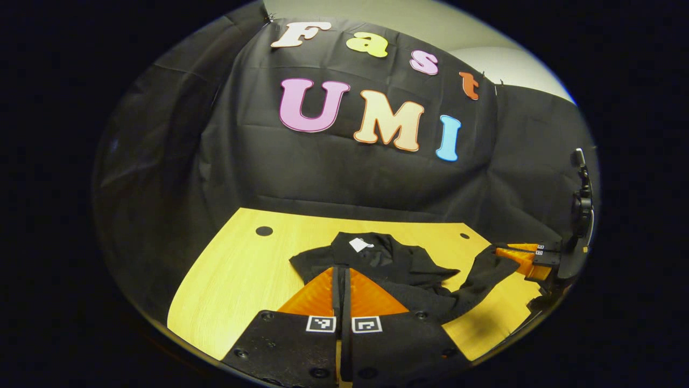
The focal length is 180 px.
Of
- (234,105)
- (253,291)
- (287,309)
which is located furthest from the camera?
(234,105)

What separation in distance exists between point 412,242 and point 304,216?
0.399 metres

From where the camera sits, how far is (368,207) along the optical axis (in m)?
0.823

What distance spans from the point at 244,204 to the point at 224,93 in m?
0.677

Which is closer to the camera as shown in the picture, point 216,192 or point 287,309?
point 287,309

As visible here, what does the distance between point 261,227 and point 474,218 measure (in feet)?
3.924

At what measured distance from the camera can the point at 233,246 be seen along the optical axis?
353mm

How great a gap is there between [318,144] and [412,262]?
0.631m

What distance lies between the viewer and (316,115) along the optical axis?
668mm

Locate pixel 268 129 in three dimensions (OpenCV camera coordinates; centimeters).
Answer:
(-34.2, -34.3, 66.5)

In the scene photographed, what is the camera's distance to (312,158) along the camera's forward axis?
72.9 cm

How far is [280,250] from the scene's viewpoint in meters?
0.389

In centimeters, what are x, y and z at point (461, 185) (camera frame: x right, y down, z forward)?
(68.5, -7.2, 83.2)

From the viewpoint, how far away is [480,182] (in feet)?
2.742

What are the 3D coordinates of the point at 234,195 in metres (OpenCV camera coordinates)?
(-0.559, 0.000, 0.739)

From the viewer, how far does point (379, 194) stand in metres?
0.807

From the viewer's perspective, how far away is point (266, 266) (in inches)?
12.70

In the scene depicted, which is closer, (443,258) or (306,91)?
(443,258)

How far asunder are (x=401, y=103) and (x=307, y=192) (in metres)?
0.666

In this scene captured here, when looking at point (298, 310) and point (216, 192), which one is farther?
point (216, 192)

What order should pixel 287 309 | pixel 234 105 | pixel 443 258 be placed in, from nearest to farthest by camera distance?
pixel 287 309
pixel 443 258
pixel 234 105

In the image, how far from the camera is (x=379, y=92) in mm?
653

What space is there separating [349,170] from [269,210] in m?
0.444
